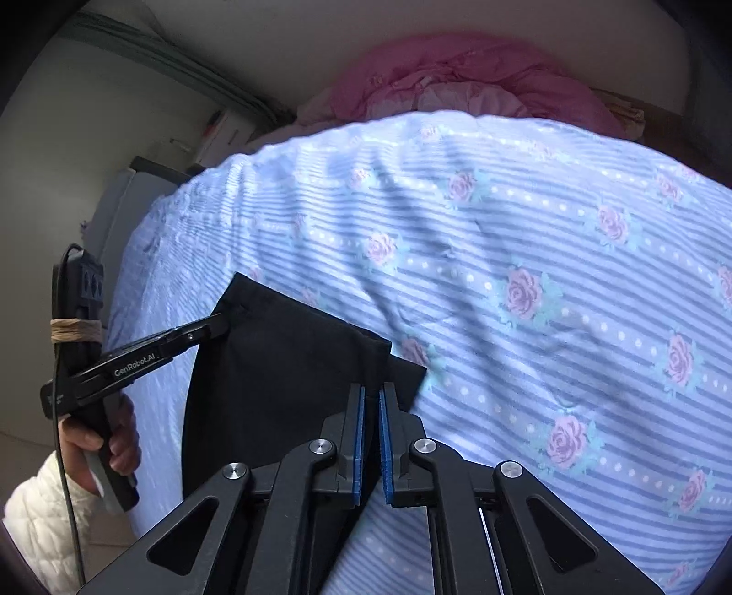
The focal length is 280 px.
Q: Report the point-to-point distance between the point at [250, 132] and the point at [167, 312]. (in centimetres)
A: 148.7 cm
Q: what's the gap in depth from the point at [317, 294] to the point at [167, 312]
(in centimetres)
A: 22.9 cm
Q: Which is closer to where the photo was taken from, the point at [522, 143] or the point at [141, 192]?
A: the point at [522, 143]
